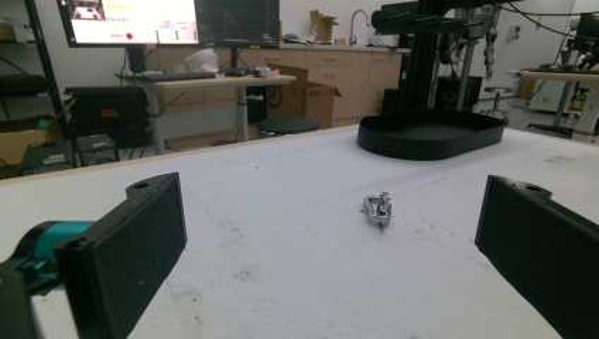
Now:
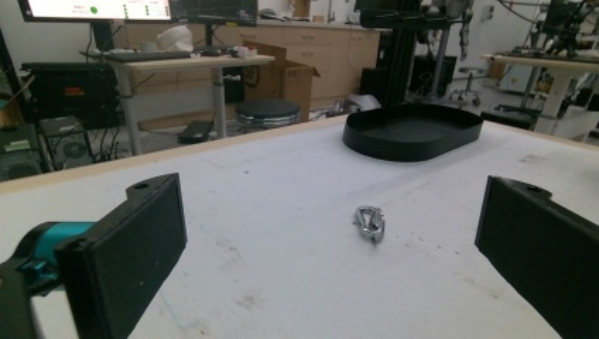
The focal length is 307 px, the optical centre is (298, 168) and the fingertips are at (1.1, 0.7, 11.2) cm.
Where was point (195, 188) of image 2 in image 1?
[205, 179]
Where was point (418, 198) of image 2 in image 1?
[432, 191]
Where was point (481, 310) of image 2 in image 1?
[495, 292]
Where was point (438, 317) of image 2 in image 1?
[446, 297]
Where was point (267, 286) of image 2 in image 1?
[266, 262]
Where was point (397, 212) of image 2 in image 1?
[408, 203]
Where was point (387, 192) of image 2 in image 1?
[399, 186]
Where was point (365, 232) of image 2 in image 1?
[373, 218]
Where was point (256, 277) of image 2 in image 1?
[255, 254]
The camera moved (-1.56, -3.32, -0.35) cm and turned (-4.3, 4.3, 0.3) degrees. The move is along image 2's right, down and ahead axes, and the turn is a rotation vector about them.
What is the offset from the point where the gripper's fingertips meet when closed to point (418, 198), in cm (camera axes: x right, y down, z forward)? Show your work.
Same point in image 1: (432, 191)
Lens distortion: small
Corrected for the turn = (432, 191) rotated by (4.3, -4.3, -0.3) degrees = (405, 167)
Disparity in y = 167 - 198 = -31 px
Pixels from centre = 167 - 168 = -1 px
Depth = (focal length * move down - pixels from centre * move ahead) / disparity = (307 * (-3.32) - (-1) * (-0.35)) / (-31) = (-1019.24 - 0.35) / (-31) = -1019.59 / (-31) = 32.9 cm
Right of the camera ~ 13.0 cm
Down from the camera ~ 3.3 cm
From the fingertips = (right, down, depth) - fingertips = (13.0, 3.3, 32.9) - (1.1, 0.7, 11.2) = (11.9, 2.6, 21.7) cm
Would closing now pinch that exact spot? no
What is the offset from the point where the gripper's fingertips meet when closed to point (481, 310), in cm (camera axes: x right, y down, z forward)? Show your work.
Same point in image 1: (495, 292)
Lens distortion: small
Corrected for the turn = (495, 292) rotated by (4.3, -4.3, -0.3) degrees = (460, 260)
Disparity in y = 260 - 310 = -50 px
Pixels from centre = 260 - 168 = 92 px
Depth = (focal length * move down - pixels from centre * move ahead) / disparity = (307 * (-3.32) - 92 * (-0.35)) / (-50) = (-1019.24 - (-32.2)) / (-50) = -987.04 / (-50) = 19.7 cm
Right of the camera ~ 11.8 cm
Down from the camera ~ 9.3 cm
From the fingertips = (right, down, depth) - fingertips = (11.8, 9.3, 19.7) - (1.1, 0.7, 11.2) = (10.7, 8.6, 8.5) cm
Would closing now pinch that exact spot? no
